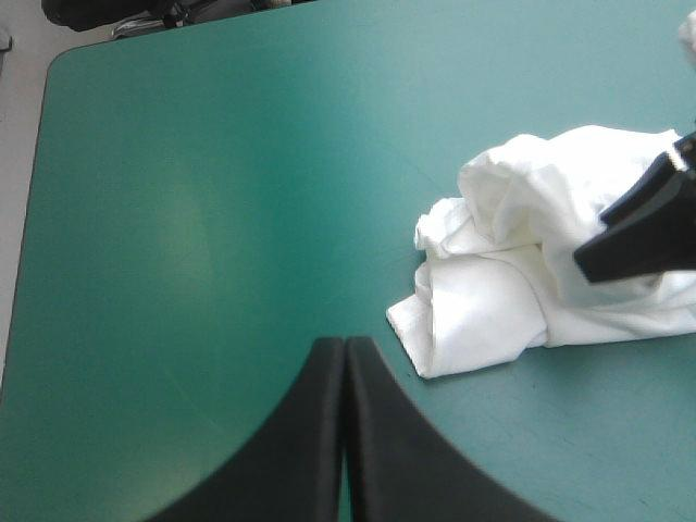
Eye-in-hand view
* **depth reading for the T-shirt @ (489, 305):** 42.6 centimeters
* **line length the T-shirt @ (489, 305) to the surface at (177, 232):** 29.3 centimeters
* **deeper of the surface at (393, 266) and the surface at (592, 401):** the surface at (393, 266)
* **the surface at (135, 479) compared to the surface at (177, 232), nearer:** the surface at (135, 479)
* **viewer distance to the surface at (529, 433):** 39.8 centimeters
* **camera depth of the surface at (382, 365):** 10.2 centimeters
